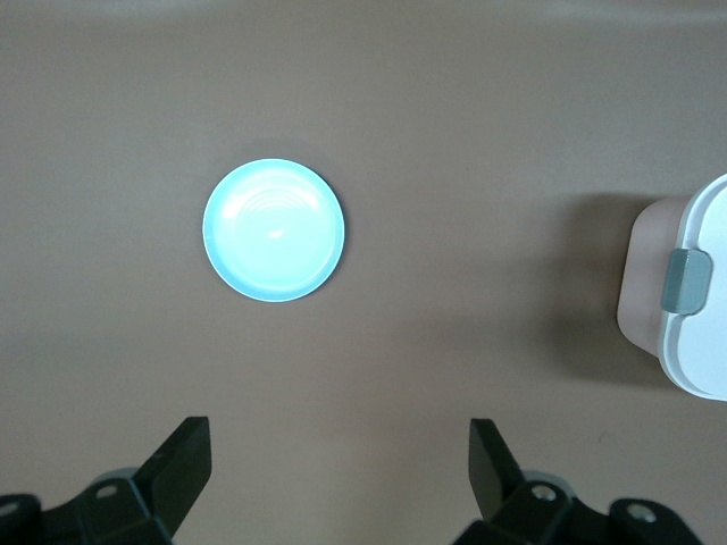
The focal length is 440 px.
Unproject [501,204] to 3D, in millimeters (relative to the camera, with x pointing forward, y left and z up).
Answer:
(582, -178, 96)

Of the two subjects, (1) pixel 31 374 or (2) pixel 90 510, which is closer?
(2) pixel 90 510

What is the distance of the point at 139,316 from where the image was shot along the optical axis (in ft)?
1.999

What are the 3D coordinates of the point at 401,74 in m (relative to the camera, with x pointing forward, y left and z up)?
(0.565, -0.044, 0.262)

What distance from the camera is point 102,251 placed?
0.600m

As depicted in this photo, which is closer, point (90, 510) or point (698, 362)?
point (90, 510)

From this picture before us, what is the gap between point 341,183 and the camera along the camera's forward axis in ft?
1.913

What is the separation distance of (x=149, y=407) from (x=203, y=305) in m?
0.170

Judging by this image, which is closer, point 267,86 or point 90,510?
point 90,510

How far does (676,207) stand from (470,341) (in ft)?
0.938

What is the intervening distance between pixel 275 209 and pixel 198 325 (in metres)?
0.195

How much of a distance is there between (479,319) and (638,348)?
0.223 m

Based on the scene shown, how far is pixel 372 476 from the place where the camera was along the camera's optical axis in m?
0.631

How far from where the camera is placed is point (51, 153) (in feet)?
1.920

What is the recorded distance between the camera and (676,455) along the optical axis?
61.8 cm

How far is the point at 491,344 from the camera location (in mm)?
604

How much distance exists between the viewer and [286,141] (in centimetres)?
57.8

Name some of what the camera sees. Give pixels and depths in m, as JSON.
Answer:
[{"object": "light blue plate", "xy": [274, 231], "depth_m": 0.588}, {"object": "box", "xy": [693, 308], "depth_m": 0.436}]
